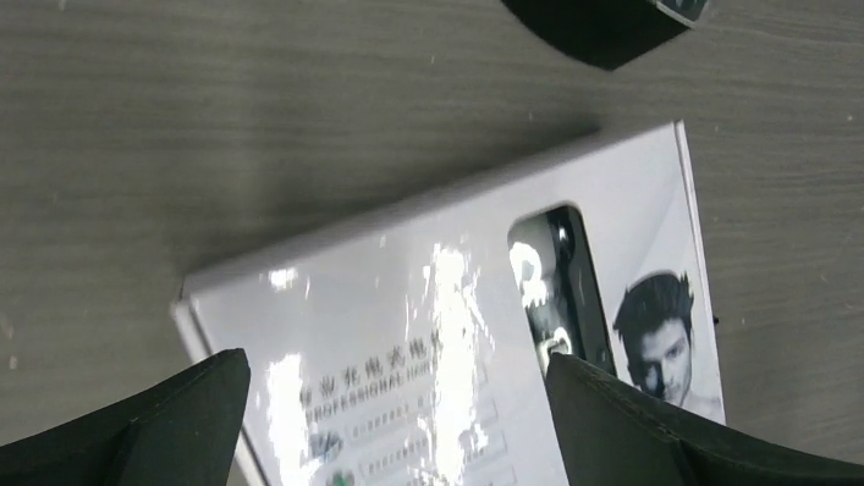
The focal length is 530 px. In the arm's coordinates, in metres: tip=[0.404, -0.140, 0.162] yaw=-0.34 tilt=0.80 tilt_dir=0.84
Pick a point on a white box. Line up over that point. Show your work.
White box: pixel (400, 457)
Where the gripper would land: (326, 311)
Offset right in the image ≈ 0.035 m
Offset up in the image ≈ -0.074 m
Image right, in the arm's axes = (cos(yaw), sin(yaw)) = (cos(-0.34), sin(-0.34)) = (0.943, -0.333)
Image up, in the arm's axes = (-sin(yaw), cos(yaw)) = (0.333, 0.943)
Move = offset right * image right + offset up * image up = 0.035 * (0.943, -0.333) + (-0.074) * (0.333, 0.943) = (0.008, -0.081) m
Target = tip + move = (0.404, -0.140) + (0.008, -0.081) = (0.412, -0.221) m
Length of the move = sqrt(0.008^2 + (-0.081)^2) = 0.081 m
Already lined up (within 0.02 m)? 0.081 >= 0.02, so no
